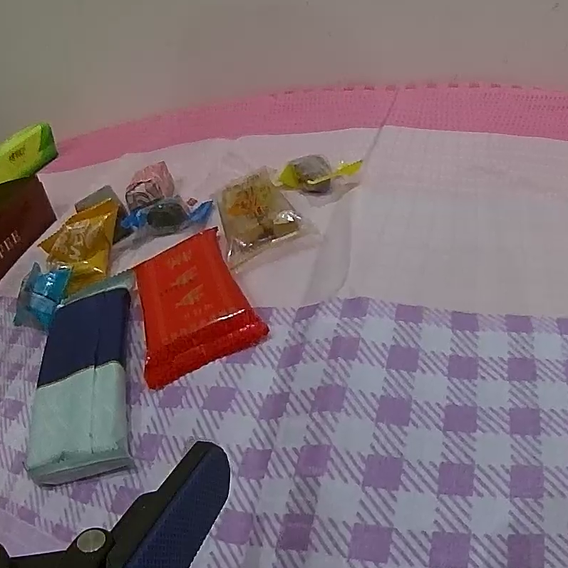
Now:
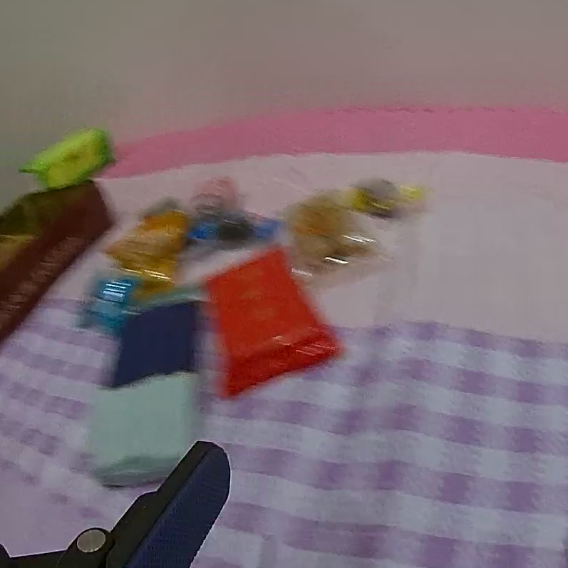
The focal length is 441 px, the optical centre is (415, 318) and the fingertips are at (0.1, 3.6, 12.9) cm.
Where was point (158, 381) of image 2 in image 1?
[90, 375]
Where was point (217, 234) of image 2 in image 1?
[150, 220]
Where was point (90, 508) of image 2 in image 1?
[29, 509]
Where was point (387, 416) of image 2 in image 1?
[315, 399]
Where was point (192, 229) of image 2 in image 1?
[127, 217]
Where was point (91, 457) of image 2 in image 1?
[27, 457]
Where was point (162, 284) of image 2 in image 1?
[94, 275]
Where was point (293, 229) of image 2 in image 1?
[224, 211]
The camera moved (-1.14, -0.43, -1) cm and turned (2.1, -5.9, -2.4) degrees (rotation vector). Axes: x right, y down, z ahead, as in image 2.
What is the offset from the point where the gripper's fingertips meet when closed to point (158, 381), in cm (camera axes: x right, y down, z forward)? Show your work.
In image 1: (90, 375)
Lens distortion: too large to triangulate
Estimated depth: about 18.5 cm
Right of the camera: about -12.4 cm
Down from the camera: about 3.1 cm
Offset = (right, down, depth) - fingertips = (-12.4, 3.1, 18.5) - (0.1, 3.6, 12.9) = (-12.5, -0.5, 5.6) cm
Is that point where the fingertips would close? no
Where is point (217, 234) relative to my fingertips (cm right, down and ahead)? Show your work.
In image 1: (150, 220)
Lens distortion: too large to triangulate
Estimated depth: about 28.8 cm
Right of the camera: about -14.1 cm
Down from the camera: about -6.0 cm
Offset = (right, down, depth) - fingertips = (-14.1, -6.0, 28.8) - (0.1, 3.6, 12.9) = (-14.2, -9.6, 15.9) cm
Is that point where the fingertips would close? no
